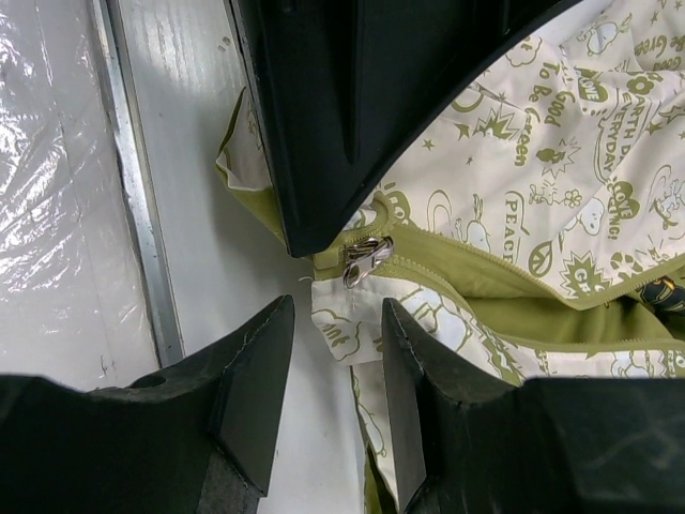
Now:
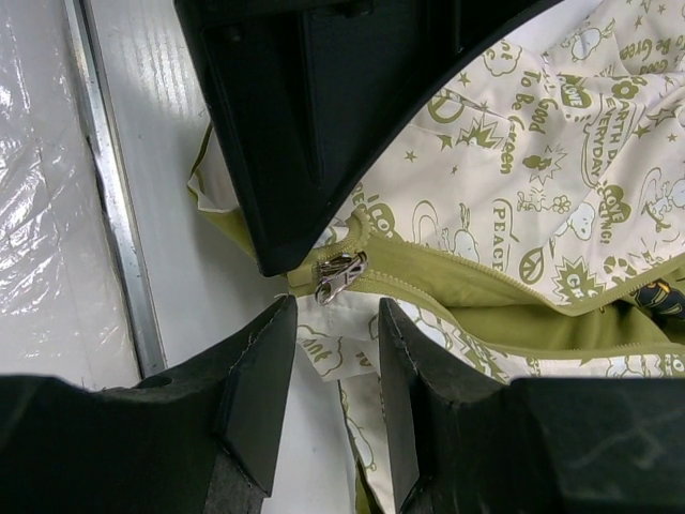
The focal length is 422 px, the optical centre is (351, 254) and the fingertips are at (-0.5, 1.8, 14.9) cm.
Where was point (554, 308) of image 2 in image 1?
[563, 302]
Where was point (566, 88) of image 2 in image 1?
[583, 81]
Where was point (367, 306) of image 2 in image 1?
[391, 291]
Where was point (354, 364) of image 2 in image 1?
[371, 350]
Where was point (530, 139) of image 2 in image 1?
[545, 132]
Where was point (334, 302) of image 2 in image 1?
[359, 286]
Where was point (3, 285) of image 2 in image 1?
[25, 260]
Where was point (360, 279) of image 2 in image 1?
[385, 264]
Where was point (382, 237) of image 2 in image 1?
[399, 224]
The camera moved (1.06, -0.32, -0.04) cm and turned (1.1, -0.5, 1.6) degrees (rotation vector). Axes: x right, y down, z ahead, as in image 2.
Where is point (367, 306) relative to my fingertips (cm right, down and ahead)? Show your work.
In image 1: (391, 291)
Lens distortion: small
With the camera's turn undone = (391, 291) rotated by (-1.1, 0.5, -1.6) degrees = (396, 298)
Shift in x = 396 - 367 = 29 px
Pixels from centre = 396 - 351 = 45 px
Depth = (focal length * move right - pixels from centre * move ahead) / shift = (422 * 1.06 - 45 * (-0.04)) / 29 = (447.32 - (-1.8)) / 29 = 449.12 / 29 = 15.5 cm
Right of the camera = (x - centre x) * depth / focal length = (367 - 351) * 15.5 / 422 = 0.6 cm
Down from the camera = (y - centre y) * depth / focal length = (306 - 254) * 15.5 / 422 = 1.9 cm
Offset = (right, down, depth) - fingertips = (0.6, 1.9, 15.5) - (-0.5, 1.8, 14.9) = (1.1, 0.1, 0.6) cm
Between the fingers? yes
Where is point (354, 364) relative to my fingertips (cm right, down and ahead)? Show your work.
In image 1: (371, 350)
Lens distortion: small
With the camera's turn undone = (371, 350) rotated by (-1.1, 0.5, -1.6) degrees = (378, 358)
Shift in x = 378 - 354 = 24 px
Pixels from centre = 378 - 351 = 27 px
Depth = (focal length * move right - pixels from centre * move ahead) / shift = (422 * 1.06 - 27 * (-0.04)) / 24 = (447.32 - (-1.08)) / 24 = 448.4 / 24 = 18.7 cm
Right of the camera = (x - centre x) * depth / focal length = (354 - 351) * 18.7 / 422 = 0.1 cm
Down from the camera = (y - centre y) * depth / focal length = (364 - 254) * 18.7 / 422 = 4.9 cm
Offset = (right, down, depth) - fingertips = (0.1, 4.9, 18.7) - (-0.5, 1.8, 14.9) = (0.6, 3.1, 3.8) cm
Between the fingers? no
